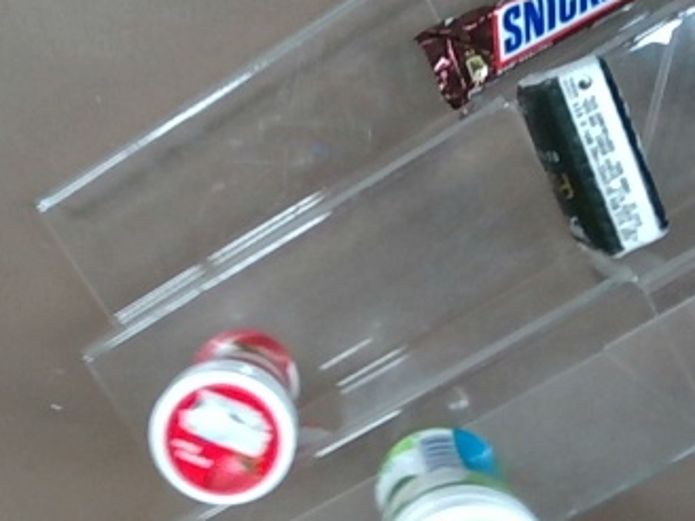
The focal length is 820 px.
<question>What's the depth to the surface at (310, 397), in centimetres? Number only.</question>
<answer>39.2</answer>
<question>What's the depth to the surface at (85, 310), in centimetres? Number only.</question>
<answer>46.9</answer>
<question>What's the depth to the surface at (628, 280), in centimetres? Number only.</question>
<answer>32.2</answer>
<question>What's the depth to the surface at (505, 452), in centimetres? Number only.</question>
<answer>32.8</answer>
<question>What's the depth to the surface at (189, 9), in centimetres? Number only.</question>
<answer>45.0</answer>
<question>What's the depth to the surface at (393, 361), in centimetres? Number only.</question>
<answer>39.8</answer>
